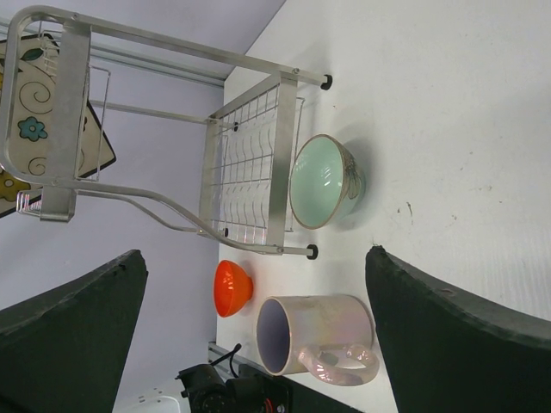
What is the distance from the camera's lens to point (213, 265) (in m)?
0.971

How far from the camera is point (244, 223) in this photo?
30.90 inches

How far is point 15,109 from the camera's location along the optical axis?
0.496 m

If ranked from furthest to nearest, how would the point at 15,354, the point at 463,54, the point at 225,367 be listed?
the point at 225,367 > the point at 463,54 > the point at 15,354

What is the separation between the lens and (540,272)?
0.971ft

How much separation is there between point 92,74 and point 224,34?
34.4 cm

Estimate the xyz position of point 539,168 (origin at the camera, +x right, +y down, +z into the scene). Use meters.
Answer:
(0.209, -0.030, 0.303)

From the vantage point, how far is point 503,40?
1.114 ft

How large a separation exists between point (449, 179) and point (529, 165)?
0.073 meters

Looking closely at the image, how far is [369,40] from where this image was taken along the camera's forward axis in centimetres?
49.9

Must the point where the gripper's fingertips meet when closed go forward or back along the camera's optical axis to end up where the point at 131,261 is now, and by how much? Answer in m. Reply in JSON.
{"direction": "back", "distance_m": 0.021}

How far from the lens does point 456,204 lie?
0.365 m

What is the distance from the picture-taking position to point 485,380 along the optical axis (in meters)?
0.072

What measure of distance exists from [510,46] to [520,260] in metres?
0.186

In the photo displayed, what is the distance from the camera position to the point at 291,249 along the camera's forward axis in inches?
21.74

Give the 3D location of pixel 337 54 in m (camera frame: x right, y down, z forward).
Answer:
(0.091, -0.227, 0.560)

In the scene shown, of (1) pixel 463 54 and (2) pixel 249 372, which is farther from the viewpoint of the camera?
(2) pixel 249 372

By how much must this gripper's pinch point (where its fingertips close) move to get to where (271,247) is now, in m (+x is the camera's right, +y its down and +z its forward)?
(0.002, 0.040, 0.386)

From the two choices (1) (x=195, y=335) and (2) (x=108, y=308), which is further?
(1) (x=195, y=335)

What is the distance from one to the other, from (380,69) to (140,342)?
2.553 ft

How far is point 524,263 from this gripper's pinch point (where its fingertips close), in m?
0.263

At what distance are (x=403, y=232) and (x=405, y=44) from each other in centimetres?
22.1

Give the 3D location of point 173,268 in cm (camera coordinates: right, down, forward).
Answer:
(-25.9, 15.8, 92.8)

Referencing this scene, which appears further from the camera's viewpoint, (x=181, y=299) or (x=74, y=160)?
(x=181, y=299)

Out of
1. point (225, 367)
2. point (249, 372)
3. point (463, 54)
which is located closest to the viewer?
point (463, 54)

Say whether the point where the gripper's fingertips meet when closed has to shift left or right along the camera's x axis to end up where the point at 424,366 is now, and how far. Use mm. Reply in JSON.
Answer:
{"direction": "right", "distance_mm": 47}

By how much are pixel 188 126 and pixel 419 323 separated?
3.190ft
